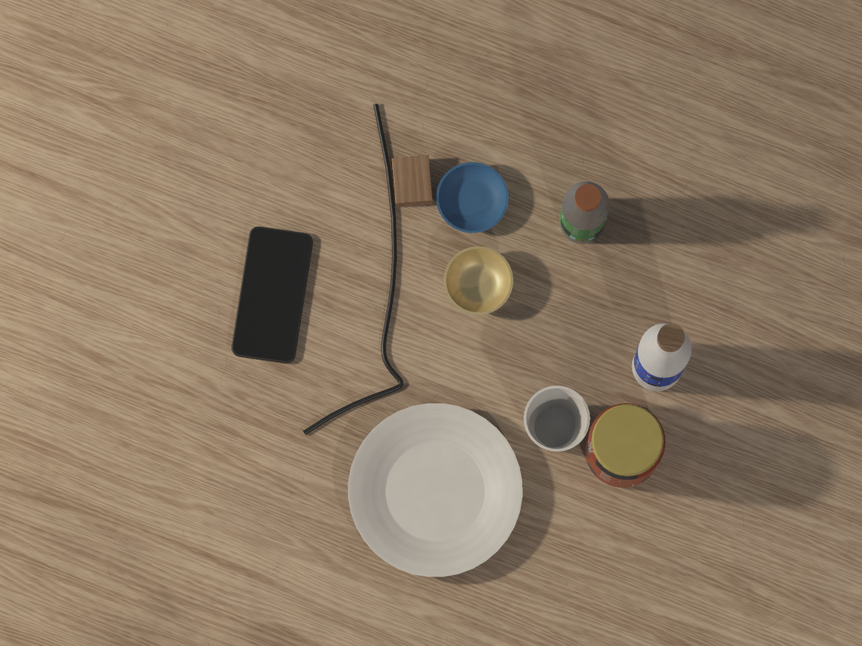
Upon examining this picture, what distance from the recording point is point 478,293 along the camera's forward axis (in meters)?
3.493

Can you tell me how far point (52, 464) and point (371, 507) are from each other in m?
0.383

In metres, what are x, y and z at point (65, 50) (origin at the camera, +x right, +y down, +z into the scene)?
(-0.444, -0.331, 3.548)

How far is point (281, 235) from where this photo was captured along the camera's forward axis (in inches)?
137.86

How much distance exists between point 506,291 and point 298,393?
0.903ft

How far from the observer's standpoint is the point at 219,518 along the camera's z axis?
11.341 feet

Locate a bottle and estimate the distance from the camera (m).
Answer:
(661, 357), 3.305 m

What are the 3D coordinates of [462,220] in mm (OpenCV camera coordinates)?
(38, -123, 3506)

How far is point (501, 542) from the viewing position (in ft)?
11.240

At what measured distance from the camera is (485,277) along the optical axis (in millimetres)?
3496

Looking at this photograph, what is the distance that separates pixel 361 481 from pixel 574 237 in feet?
1.263

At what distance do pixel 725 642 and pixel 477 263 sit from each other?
1.759ft

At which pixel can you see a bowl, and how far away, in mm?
(478,280), 3495 mm

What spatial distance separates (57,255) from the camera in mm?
3508

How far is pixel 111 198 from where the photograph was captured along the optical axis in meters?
3.519

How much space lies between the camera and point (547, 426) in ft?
11.375
